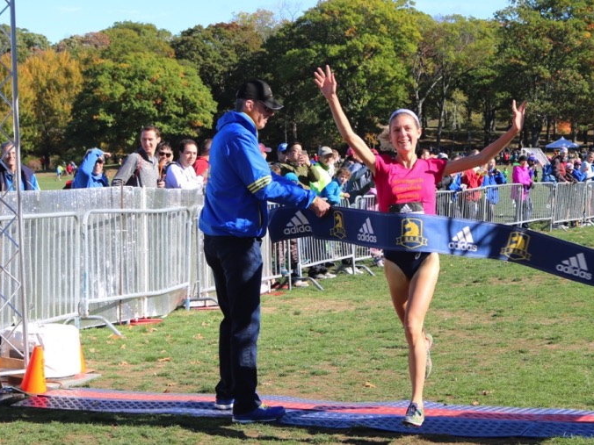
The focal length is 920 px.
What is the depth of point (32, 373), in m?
7.328
